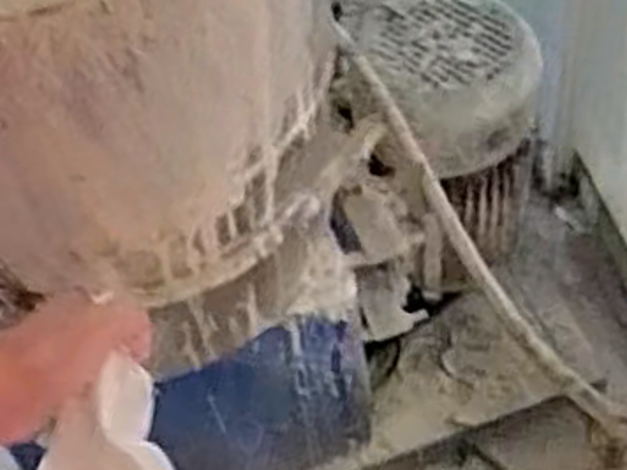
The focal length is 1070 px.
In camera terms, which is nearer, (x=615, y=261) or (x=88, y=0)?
(x=88, y=0)

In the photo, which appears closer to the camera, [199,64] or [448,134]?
[199,64]

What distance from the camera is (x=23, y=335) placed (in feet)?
1.878

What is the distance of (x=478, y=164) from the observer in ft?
3.494

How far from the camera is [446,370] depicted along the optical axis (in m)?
1.317

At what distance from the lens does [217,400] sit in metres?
1.078

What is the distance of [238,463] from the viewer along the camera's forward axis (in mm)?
1164

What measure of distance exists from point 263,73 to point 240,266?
21.8cm

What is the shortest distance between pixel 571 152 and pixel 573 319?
27.9cm

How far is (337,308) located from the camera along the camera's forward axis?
103.1 cm

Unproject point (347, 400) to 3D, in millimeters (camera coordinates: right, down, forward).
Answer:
(37, 176, 1153)

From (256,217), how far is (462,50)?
320mm

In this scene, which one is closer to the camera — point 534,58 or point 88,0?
point 88,0

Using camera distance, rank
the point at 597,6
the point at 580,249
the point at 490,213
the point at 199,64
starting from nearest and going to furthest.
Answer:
the point at 199,64, the point at 490,213, the point at 597,6, the point at 580,249

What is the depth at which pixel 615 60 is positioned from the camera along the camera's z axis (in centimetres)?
135.8

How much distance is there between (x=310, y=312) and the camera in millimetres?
1025

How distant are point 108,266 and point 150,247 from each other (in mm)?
34

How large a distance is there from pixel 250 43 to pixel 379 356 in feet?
2.213

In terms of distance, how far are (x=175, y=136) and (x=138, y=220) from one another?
86 millimetres

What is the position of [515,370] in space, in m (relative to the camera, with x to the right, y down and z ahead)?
(0.252, 0.168, 1.336)

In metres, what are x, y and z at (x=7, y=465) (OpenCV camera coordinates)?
(-0.303, 0.228, 1.084)

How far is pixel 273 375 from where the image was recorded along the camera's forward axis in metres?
1.084

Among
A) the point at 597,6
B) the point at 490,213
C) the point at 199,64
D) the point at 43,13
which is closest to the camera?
the point at 43,13
